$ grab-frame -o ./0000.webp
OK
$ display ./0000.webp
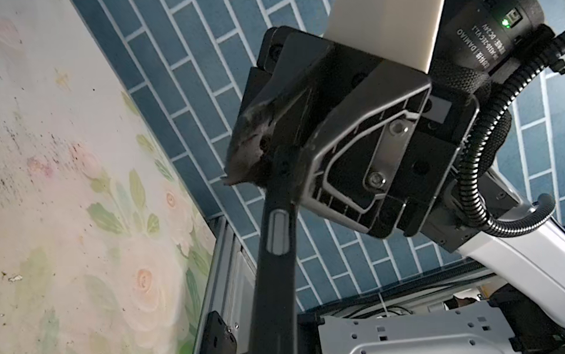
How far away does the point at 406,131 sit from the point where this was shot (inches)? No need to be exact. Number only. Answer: 6
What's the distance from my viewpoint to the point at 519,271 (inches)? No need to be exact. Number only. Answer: 12
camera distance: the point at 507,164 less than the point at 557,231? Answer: No
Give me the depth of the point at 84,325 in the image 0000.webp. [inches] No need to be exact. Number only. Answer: 13
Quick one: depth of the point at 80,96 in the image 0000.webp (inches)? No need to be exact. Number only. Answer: 17
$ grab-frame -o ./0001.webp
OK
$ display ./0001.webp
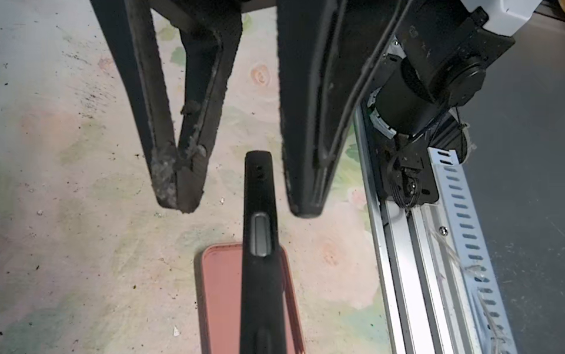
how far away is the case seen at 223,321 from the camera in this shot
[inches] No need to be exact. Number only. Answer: 12
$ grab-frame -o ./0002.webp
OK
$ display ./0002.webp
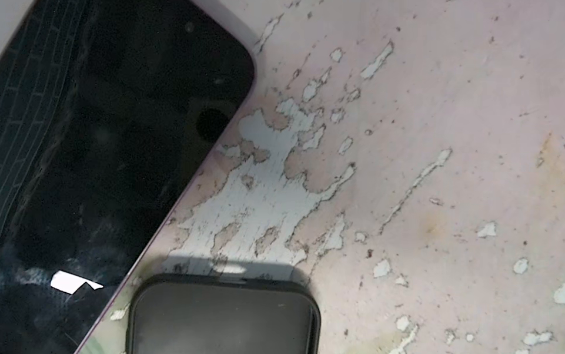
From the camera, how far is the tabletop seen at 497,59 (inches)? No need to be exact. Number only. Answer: 7
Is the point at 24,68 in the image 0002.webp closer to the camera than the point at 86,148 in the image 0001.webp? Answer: Yes
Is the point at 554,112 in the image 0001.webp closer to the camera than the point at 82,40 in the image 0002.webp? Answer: No
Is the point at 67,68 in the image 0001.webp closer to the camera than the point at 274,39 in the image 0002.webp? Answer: No
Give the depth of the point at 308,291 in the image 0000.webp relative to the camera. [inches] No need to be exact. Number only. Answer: 32
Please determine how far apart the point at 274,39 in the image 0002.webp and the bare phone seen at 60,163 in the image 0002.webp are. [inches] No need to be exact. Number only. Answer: 3
